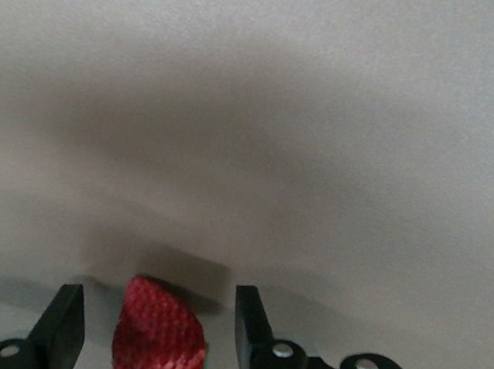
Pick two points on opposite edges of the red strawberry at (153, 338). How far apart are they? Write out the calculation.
Real size ≈ 3.0 cm
Endpoints: (115, 329), (205, 352)
Size in pixels = √((205 - 115)² + (352 - 329)²) = 93 px
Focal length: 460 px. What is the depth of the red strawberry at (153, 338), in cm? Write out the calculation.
Depth = focal length × real size / size in pixels = 460 × 3.0 / 93 = 14.8 cm
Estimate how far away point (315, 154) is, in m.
0.15
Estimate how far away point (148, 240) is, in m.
0.15
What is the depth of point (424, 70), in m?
0.14
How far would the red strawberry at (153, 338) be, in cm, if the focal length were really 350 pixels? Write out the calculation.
Depth = focal length × real size / size in pixels = 350 × 3.0 / 93 = 11.3 cm
